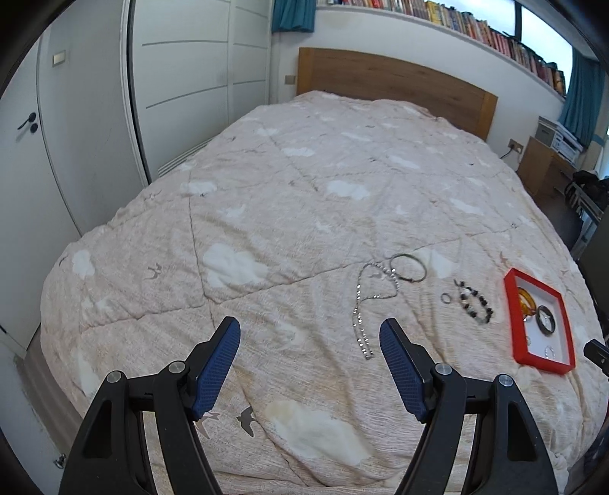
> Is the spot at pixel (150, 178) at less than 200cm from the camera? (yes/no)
Yes
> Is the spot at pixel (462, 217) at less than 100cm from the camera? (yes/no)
Yes
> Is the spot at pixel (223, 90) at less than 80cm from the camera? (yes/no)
No
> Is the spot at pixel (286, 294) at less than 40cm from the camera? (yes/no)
Yes
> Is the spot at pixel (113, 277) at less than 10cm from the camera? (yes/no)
No
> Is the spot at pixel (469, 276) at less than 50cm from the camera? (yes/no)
Yes
